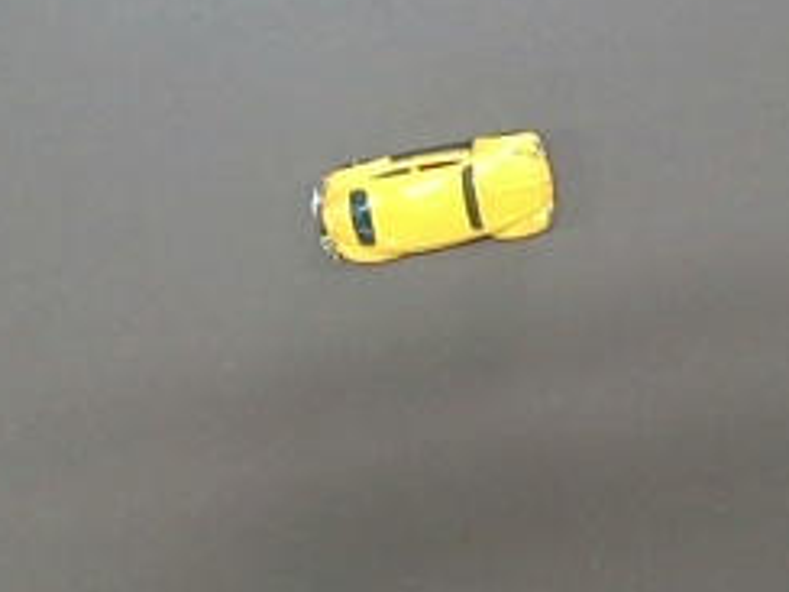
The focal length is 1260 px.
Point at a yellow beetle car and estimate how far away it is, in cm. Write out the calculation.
Pixel: (431, 198)
Edges: (317, 219), (549, 179)
Span in the image = sqrt((549 - 317)**2 + (219 - 179)**2) = 235 px
Real span ~ 10.6 cm
Depth = focal length * real span / span in the image = 1260 * 10.6 / 235 = 56.8 cm
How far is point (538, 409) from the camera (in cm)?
60.0
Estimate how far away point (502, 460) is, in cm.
60.4
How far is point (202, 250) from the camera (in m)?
0.59
